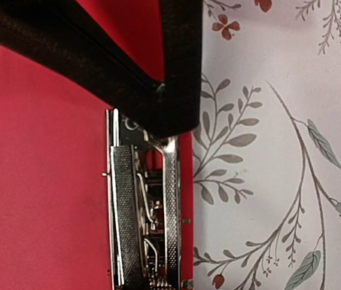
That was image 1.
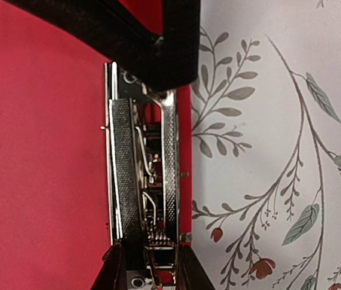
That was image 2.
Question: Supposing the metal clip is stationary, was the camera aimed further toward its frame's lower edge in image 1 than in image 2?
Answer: No

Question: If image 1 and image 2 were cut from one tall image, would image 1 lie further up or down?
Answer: Up

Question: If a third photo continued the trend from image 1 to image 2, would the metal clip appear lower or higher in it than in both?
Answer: Higher

